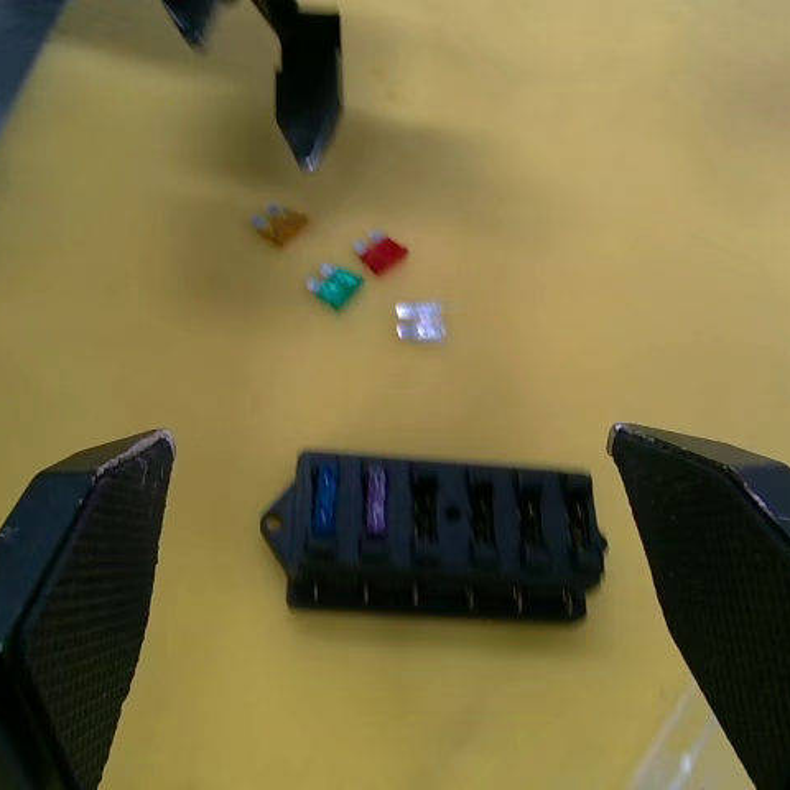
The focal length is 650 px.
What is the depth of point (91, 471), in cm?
7.6
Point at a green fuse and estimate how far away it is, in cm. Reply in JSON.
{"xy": [341, 283], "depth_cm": 25.4}
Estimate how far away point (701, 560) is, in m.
0.080
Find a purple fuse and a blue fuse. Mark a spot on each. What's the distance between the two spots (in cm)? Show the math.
Purple fuse: pixel (374, 476), depth ~ 19.2 cm
Blue fuse: pixel (326, 486), depth ~ 19.0 cm
Offset across the image ~ 1.4 cm
Depth offset = 19.2 - 19.0 = 0.2 cm
Straight-line distance = sqrt(offset across the image**2 + depth offset**2) = sqrt(1.4**2 + 0.2**2) = 1.4 cm
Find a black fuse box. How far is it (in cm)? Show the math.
Location: (451, 539)
Edges: (429, 612), (437, 463)
Size in the image = sqrt((437 - 429)**2 + (612 - 463)**2) = 149 px
Real size ~ 4.4 cm
Distance = focal length * real size / size in the image = 650 * 4.4 / 149 = 19.2 cm
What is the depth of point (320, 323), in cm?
25.2
